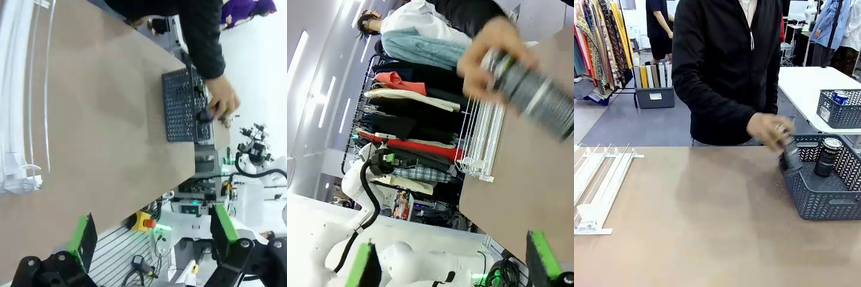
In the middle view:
Query: Which one's nearer, point [330, 186] or point [453, 42]?
Result: point [453, 42]
Query: Is point [293, 94] in front of point [405, 130], as seen from the camera?
Result: no
Query: What is the depth value of point [338, 131] in metres? Digits only.
Result: 5.24
Query: Estimate the camera's range to point [383, 89]. (Unit: metres) Digits only.
Result: 1.39
Query: Please tell me the depth of point [339, 129] as seen from the camera. (Unit: metres) Digits only.
Result: 5.25
